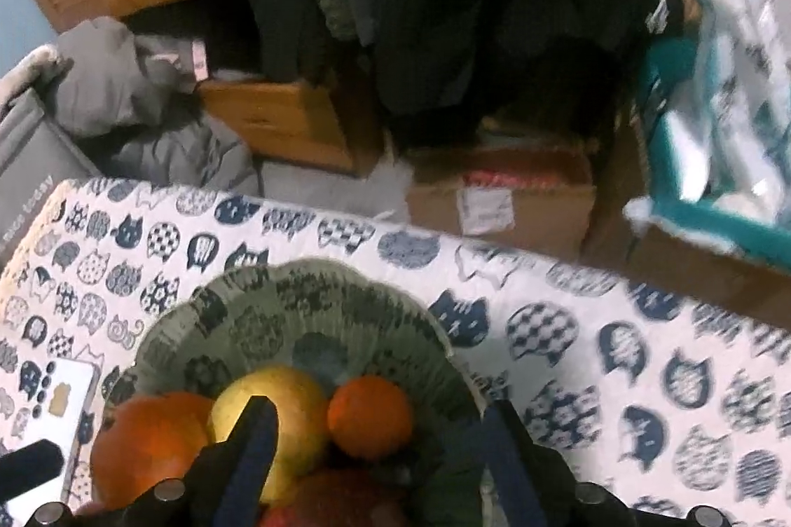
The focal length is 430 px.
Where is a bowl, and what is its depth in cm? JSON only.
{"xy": [324, 319], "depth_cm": 28.3}
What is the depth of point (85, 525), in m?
0.066
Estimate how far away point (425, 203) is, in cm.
60.6
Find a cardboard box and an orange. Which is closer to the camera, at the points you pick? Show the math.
Cardboard box: pixel (541, 214), depth ~ 57.4 cm
Orange: pixel (370, 417), depth ~ 20.7 cm
Compare the depths: 20.7 < 57.4
Answer: orange
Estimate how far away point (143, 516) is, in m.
0.066
